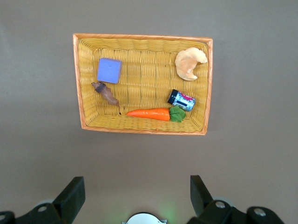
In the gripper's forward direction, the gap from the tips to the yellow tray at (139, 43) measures 38.4 cm.
